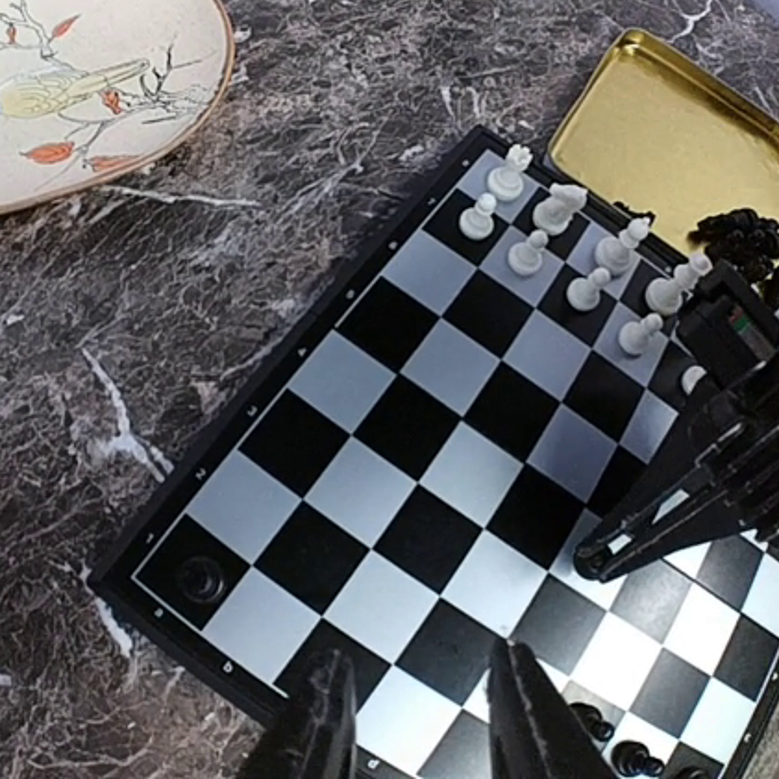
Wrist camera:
Before grasping the yellow tray located at column 659, row 139, what lateral and vertical alignment move is needed?

Right by 15 cm, then up by 5 cm.

How far does the TCP still need to travel forward to reach the level of the bird located at column 30, row 95?

Roughly 25 cm.

Is the target, the bird located at column 30, row 95, left or right of where the fingers are?

Left.

From the hand camera, give the bird-painted plate located at column 80, row 67's vertical offset from the gripper centerline.

Up by 10 cm.

